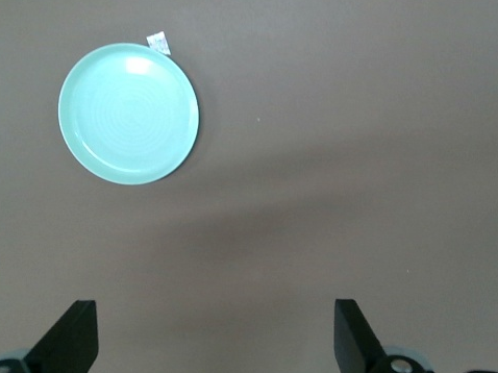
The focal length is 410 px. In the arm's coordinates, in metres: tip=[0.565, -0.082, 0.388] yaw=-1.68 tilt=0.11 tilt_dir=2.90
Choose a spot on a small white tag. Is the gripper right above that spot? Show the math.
Small white tag: pixel (157, 42)
Where the gripper would land: (238, 144)
Offset right in the image ≈ -0.105 m
Offset up in the image ≈ 0.137 m
Image right, in the arm's axes = (cos(yaw), sin(yaw)) = (cos(-1.68), sin(-1.68)) = (-0.109, -0.994)
Image up, in the arm's axes = (-sin(yaw), cos(yaw)) = (0.994, -0.109)
Move = offset right × image right + offset up × image up = -0.105 × (-0.109, -0.994) + 0.137 × (0.994, -0.109) = (0.148, 0.089) m
New position = tip + move = (0.565, -0.082) + (0.148, 0.089) = (0.713, 0.007) m
Distance to move = √(0.148² + 0.089²) = 0.173 m
Lined up (within 0.02 m)? 0.173 ≥ 0.02, so no
